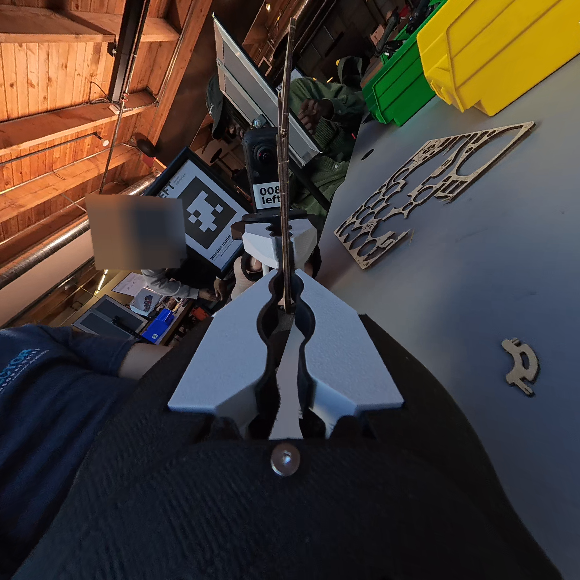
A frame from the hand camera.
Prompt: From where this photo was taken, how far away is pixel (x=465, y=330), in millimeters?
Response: It's 145 mm away.

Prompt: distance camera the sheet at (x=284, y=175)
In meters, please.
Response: Its depth is about 0.132 m.

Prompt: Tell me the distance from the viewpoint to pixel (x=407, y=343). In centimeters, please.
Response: 16.9 cm.

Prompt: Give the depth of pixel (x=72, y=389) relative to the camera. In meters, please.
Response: I'd say 0.293 m.

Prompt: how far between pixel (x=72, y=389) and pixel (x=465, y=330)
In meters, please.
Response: approx 0.407 m

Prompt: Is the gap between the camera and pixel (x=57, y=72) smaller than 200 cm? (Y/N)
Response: N

